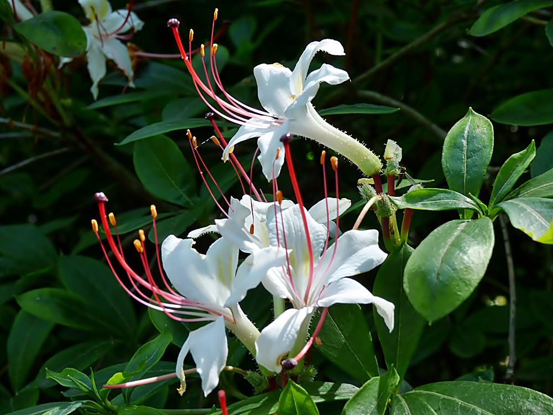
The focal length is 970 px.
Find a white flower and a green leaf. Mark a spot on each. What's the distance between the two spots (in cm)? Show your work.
White flower: pixel (315, 279), depth: about 29.2 cm
Green leaf: pixel (402, 312), depth: about 30.5 cm
Difference in the image plane: about 3.0 cm
Depth difference = 30.5 - 29.2 = 1.3 cm
Total distance = sqrt(difference in the image plane^2 + depth difference^2) = sqrt(3.0^2 + 1.3^2) = 3.3 cm
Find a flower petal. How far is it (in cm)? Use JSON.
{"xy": [206, 353], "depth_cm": 27.1}
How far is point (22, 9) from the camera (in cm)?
42.8
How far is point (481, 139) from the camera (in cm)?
31.0
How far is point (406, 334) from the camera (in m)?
0.30
